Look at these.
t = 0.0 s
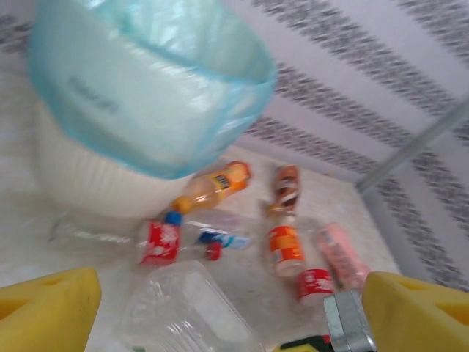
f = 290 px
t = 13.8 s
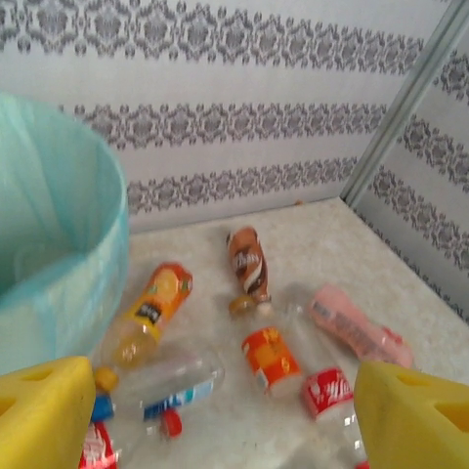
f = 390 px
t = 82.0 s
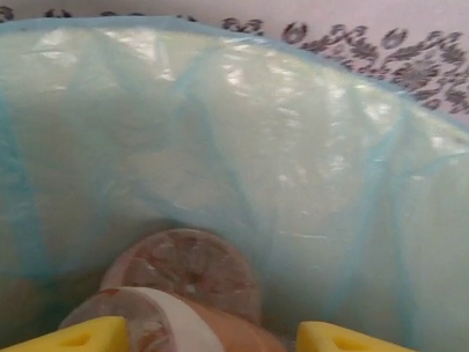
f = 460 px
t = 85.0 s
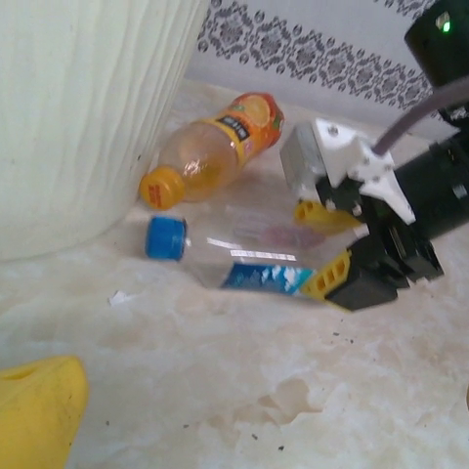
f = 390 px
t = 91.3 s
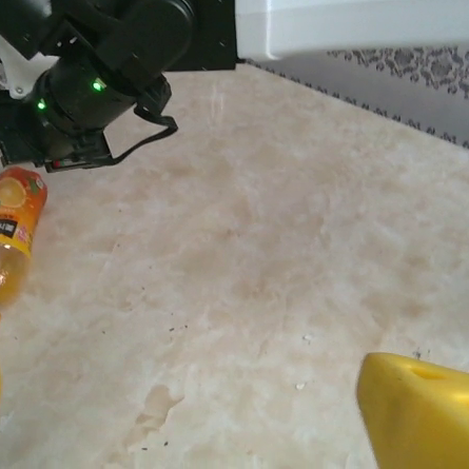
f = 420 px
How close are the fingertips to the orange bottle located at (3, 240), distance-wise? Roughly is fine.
14 inches
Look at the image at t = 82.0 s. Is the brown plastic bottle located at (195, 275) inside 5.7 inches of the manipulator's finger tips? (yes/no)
Yes
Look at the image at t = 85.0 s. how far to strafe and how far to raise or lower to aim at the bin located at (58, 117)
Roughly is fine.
Left 4 inches, up 2 inches
